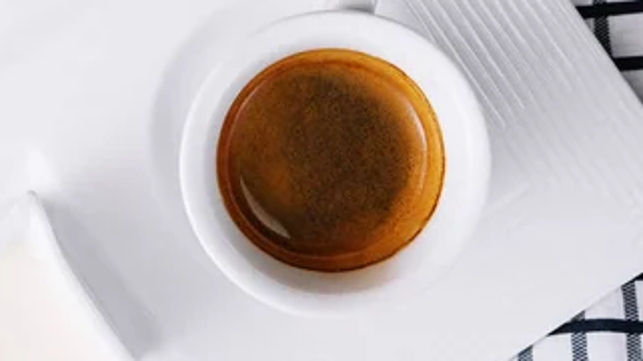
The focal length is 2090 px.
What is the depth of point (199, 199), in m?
0.445
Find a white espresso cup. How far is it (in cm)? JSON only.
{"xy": [377, 43], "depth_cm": 44.4}
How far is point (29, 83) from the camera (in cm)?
49.2
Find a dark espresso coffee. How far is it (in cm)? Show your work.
Pixel: (331, 161)
Edge pixels: (217, 169), (443, 153)
Span in pixels = √((443 - 217)² + (169 - 153)²) = 227 px
Physical span ≈ 5.1 cm
Depth = focal length · physical span / span in pixels = 2090 · 5.1 / 227 = 47.0 cm
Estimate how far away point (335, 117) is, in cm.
46.6
